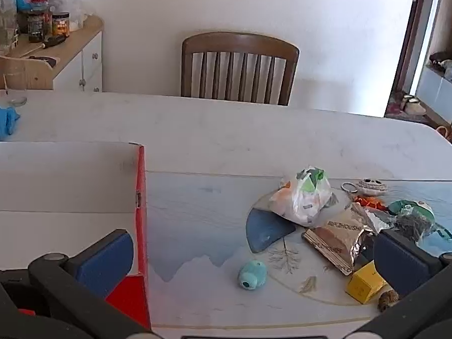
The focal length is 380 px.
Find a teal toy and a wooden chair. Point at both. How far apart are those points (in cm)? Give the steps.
Teal toy: pixel (252, 274), depth ≈ 40.9 cm
Wooden chair: pixel (244, 65), depth ≈ 146.5 cm
Offset in the image plane ≈ 45.5 cm
Depth offset = 146.5 − 40.9 = 105.6 cm
Distance = √(offset in the image plane² + depth offset²) = √(45.5² + 105.6²) = 115.0 cm
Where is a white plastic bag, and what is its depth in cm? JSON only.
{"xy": [306, 195], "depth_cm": 52.4}
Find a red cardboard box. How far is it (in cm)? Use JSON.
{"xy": [8, 190], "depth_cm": 43.1}
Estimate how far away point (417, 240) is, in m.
0.475
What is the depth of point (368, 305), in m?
0.404
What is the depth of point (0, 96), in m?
0.745
